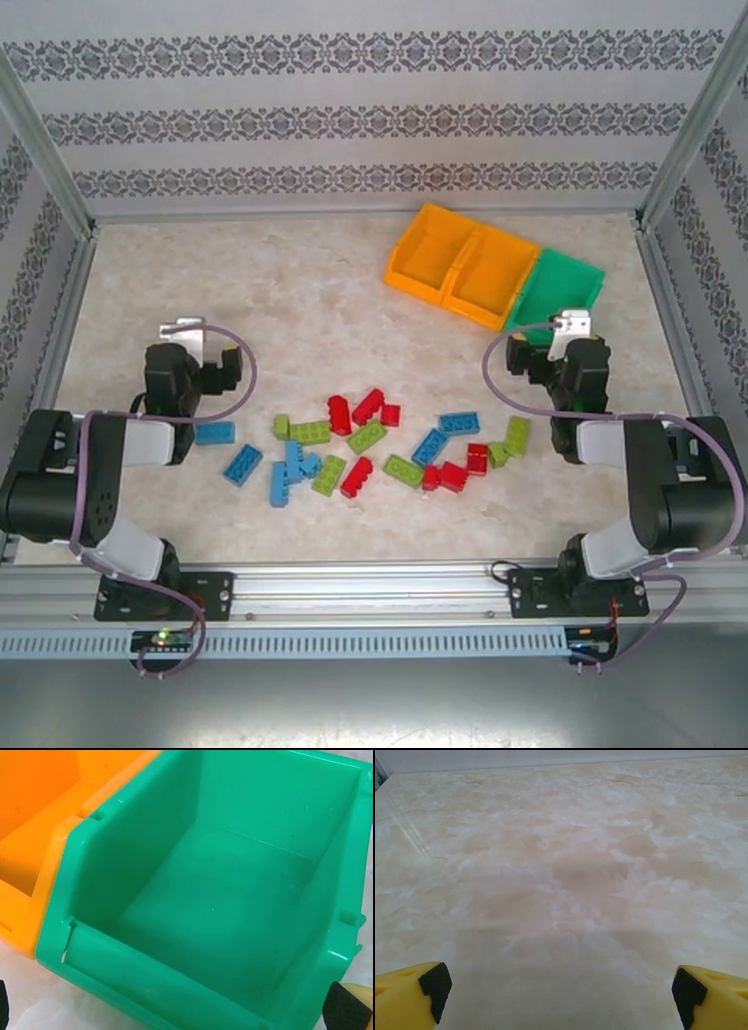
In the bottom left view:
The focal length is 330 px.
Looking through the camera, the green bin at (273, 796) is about 23.4 cm away.
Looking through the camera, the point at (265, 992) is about 18.9 cm away.
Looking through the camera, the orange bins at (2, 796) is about 23.3 cm away.
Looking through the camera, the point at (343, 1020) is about 9.0 cm away.
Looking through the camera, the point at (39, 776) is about 25.8 cm away.
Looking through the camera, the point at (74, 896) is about 15.1 cm away.
